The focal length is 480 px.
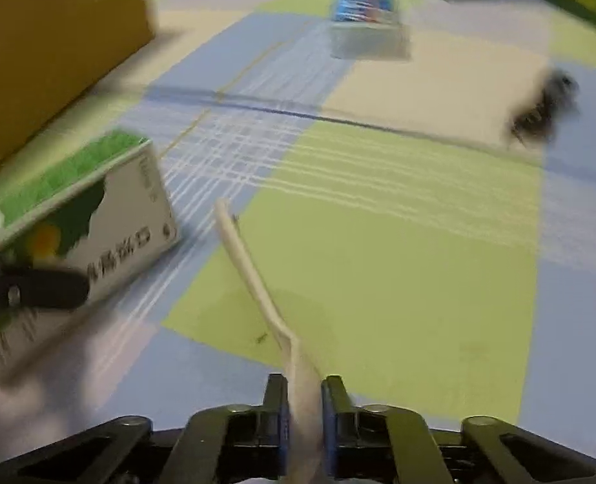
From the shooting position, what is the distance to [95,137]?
0.314m

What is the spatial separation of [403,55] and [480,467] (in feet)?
1.134

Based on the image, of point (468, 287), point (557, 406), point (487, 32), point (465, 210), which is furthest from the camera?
point (487, 32)

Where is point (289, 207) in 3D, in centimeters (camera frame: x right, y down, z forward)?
(-0.4, -1.7, 24.4)

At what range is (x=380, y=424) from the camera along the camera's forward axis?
0.305 ft

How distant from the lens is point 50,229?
0.564 feet

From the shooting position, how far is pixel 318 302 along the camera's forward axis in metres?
0.201

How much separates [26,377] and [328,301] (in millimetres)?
137

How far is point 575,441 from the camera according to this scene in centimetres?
14.5

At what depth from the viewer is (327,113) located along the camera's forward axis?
0.305 m

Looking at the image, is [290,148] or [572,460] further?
[290,148]

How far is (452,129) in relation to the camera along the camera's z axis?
0.285 metres

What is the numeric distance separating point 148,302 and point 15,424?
81 mm

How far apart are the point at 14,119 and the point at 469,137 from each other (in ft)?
1.029

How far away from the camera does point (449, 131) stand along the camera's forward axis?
0.282m

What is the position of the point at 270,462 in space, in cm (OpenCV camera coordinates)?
(-0.6, 4.3, 8.7)

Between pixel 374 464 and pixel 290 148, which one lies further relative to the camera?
pixel 290 148

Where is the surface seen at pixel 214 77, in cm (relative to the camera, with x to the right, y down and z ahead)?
(-6.4, -12.7, 35.5)

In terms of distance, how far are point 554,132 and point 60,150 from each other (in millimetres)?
335

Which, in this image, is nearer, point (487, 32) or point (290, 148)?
point (290, 148)

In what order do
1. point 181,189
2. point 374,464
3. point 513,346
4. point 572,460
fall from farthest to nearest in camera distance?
1. point 181,189
2. point 513,346
3. point 374,464
4. point 572,460

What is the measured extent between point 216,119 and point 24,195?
162 millimetres

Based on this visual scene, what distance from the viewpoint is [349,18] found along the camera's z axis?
1.129 ft
